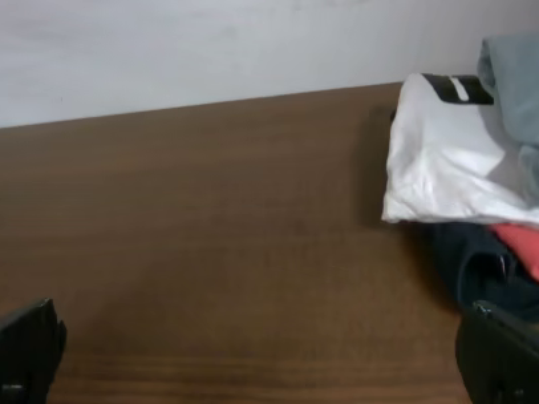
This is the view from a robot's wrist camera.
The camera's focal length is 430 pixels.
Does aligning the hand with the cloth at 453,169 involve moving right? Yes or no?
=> yes
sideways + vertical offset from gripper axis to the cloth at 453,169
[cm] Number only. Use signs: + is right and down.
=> [13.7, 6.0]
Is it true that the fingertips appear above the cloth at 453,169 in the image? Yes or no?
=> no
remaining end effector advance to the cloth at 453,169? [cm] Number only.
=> 20.6
